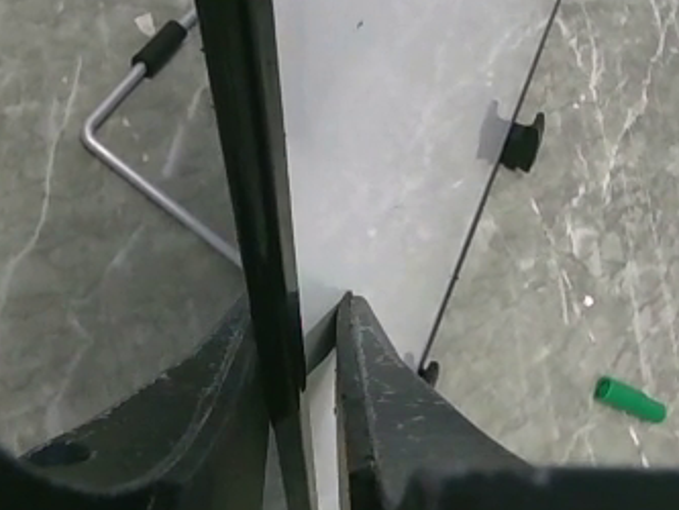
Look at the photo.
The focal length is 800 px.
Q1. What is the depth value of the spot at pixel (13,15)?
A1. 11.9 inches.

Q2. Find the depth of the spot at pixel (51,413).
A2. 10.5 inches.

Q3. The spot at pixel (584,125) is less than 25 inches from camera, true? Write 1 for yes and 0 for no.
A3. 1

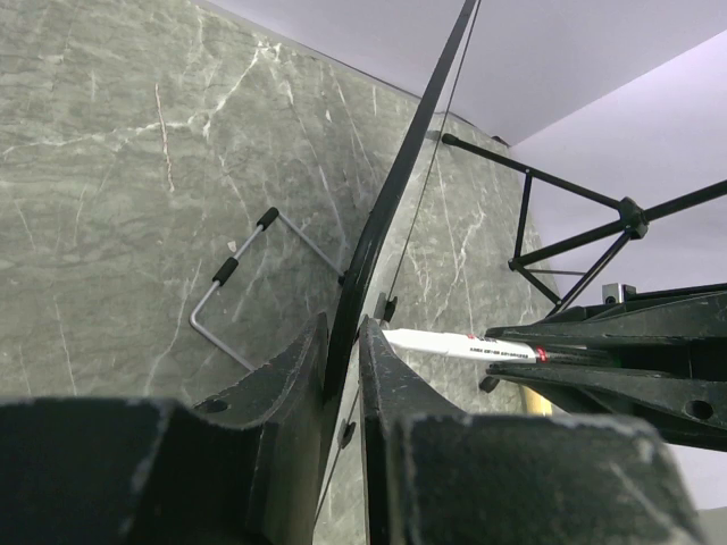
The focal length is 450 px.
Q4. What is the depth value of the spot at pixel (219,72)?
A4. 17.8 inches.

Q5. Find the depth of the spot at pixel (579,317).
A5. 9.2 inches.

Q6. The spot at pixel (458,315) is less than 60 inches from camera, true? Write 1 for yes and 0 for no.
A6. 1

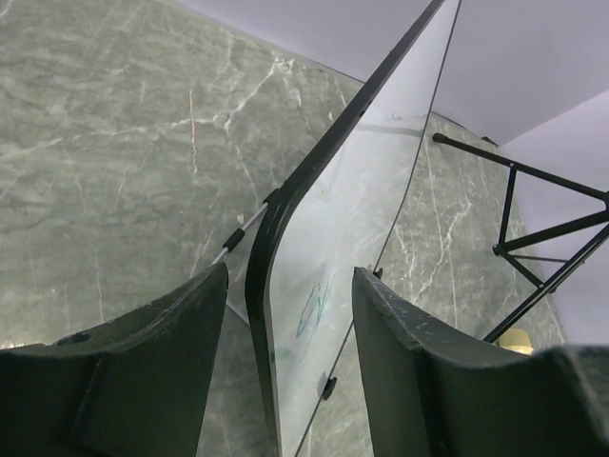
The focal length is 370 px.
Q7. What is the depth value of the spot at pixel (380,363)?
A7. 3.8 inches.

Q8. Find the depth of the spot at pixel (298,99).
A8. 20.9 inches.

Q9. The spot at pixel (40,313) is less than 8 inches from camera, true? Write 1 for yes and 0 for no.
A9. 0

